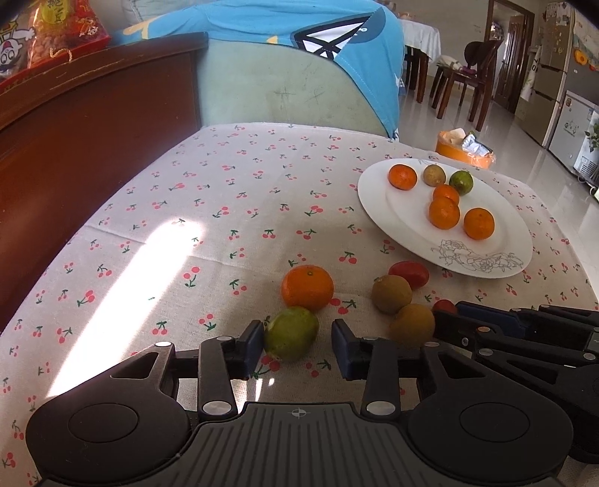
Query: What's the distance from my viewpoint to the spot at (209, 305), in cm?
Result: 18.3
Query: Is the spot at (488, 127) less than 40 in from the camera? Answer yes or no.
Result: No
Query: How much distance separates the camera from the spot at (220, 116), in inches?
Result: 16.5
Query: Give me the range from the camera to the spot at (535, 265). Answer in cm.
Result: 22.5
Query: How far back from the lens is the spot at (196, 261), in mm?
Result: 208
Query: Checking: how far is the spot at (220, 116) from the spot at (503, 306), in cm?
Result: 47.7
